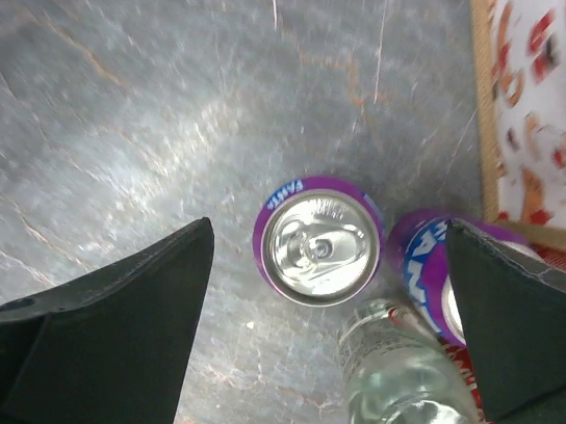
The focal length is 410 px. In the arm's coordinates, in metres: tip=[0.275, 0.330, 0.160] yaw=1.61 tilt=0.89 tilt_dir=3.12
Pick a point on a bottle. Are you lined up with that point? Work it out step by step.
Bottle: pixel (406, 389)
Where the gripper would land if lowered vertically: (322, 222)
Gap right in the image ≈ 0.038 m
Gap up in the image ≈ -0.078 m
Image right, in the arm's axes = (cos(yaw), sin(yaw)) = (cos(1.61), sin(1.61)) = (-0.039, 0.999)
Image up, in the arm's axes = (-sin(yaw), cos(yaw)) = (-0.999, -0.039)
Move = gap right × image right + gap up × image up = 0.038 × (-0.039, 0.999) + (-0.078) × (-0.999, -0.039) = (0.076, 0.041) m
New position = tip + move = (0.275, 0.330) + (0.076, 0.041) = (0.351, 0.371) m
Length of the move = √(0.076² + 0.041²) = 0.086 m
Lined up (within 0.02 m)? 0.086 ≥ 0.02, so no
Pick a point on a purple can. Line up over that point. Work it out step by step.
Purple can: pixel (317, 237)
Where the gripper would land if lowered vertically: (322, 222)
Gap right in the image ≈ -0.002 m
Gap up in the image ≈ -0.006 m
Image right, in the arm's axes = (cos(yaw), sin(yaw)) = (cos(1.61), sin(1.61)) = (-0.039, 0.999)
Image up, in the arm's axes = (-sin(yaw), cos(yaw)) = (-0.999, -0.039)
Move = gap right × image right + gap up × image up = -0.002 × (-0.039, 0.999) + (-0.006) × (-0.999, -0.039) = (0.006, -0.002) m
New position = tip + move = (0.275, 0.330) + (0.006, -0.002) = (0.281, 0.328) m
Length of the move = √(0.006² + (-0.002)²) = 0.006 m
Lined up before moving (within 0.02 m)? 0.006 < 0.02, so yes
